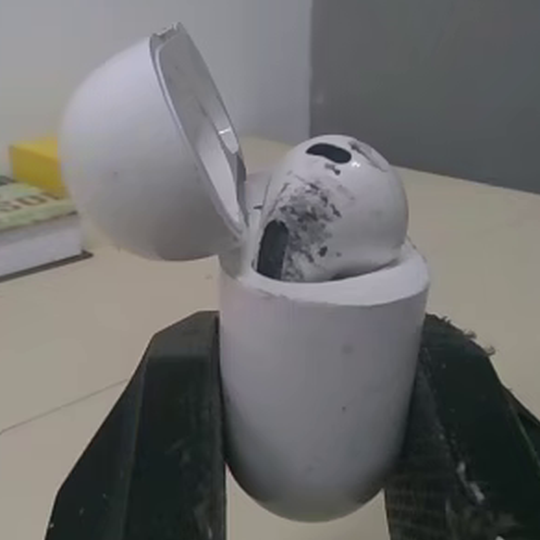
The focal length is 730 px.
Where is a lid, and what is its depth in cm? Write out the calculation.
Position in the image: (154, 171)
Opposite edges: (108, 61), (195, 257)
Span in the image = √((195 - 108)² + (257 - 61)²) = 214 px
Real span ≈ 2.0 cm
Distance = focal length × real span / span in the image = 730 × 2.0 / 214 = 6.8 cm
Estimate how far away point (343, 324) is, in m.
0.066
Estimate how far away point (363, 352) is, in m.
0.067
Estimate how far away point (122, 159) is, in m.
0.063
